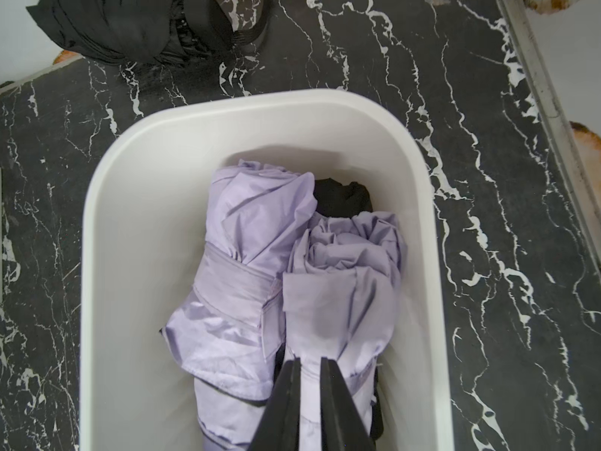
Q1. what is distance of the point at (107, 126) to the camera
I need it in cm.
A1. 30.0 centimeters

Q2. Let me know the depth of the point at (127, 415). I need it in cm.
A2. 13.7 centimeters

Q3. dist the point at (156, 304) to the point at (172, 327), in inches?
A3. 0.9 inches

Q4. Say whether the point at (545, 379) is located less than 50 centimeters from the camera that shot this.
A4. Yes

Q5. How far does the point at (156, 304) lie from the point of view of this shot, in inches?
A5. 6.3 inches

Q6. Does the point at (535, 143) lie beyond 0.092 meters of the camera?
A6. Yes

